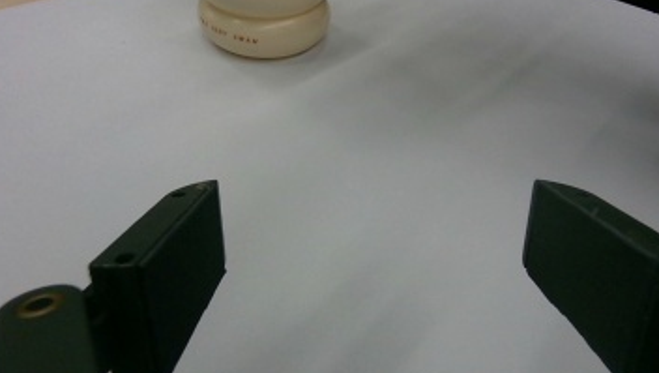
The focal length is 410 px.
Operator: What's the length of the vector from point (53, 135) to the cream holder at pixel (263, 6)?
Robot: 15.2 centimeters
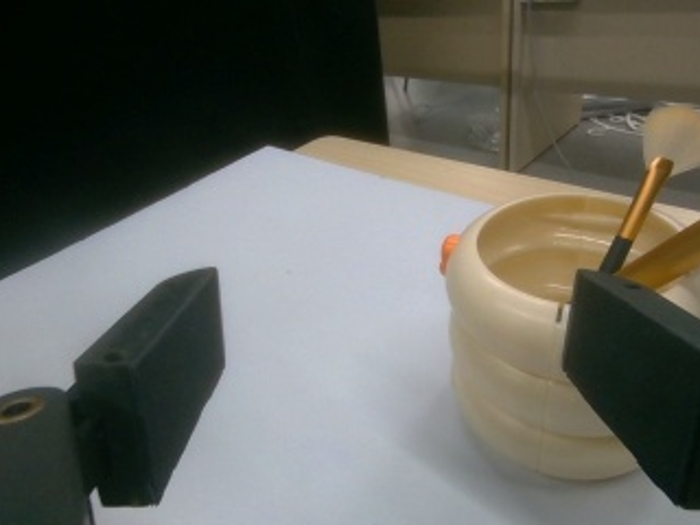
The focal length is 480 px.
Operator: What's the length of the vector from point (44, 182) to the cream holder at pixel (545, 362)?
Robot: 117.0 centimeters
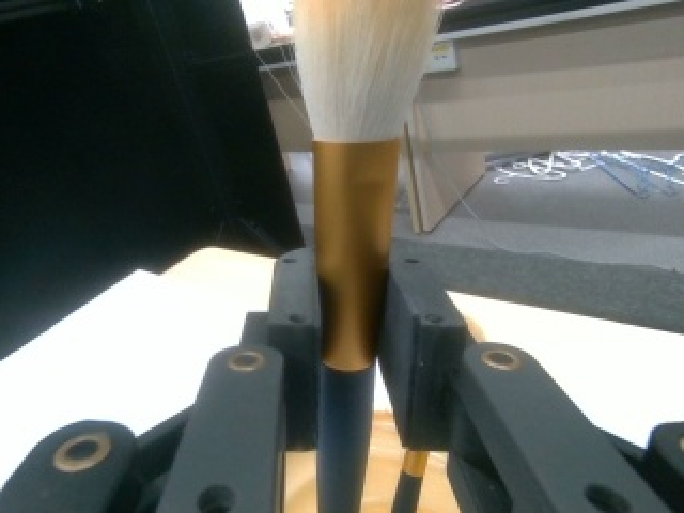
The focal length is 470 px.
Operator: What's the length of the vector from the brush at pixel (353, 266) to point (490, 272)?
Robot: 147.2 centimeters
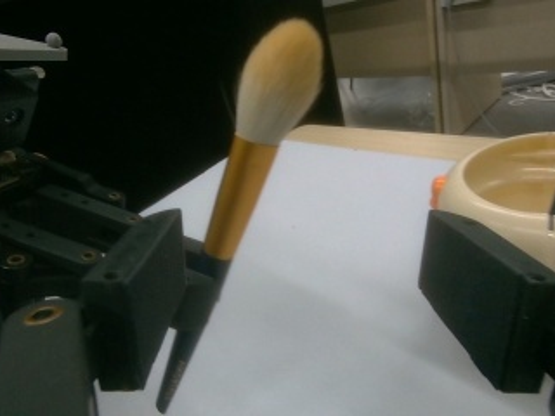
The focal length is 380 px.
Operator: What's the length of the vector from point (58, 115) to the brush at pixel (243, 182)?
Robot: 110.3 centimeters
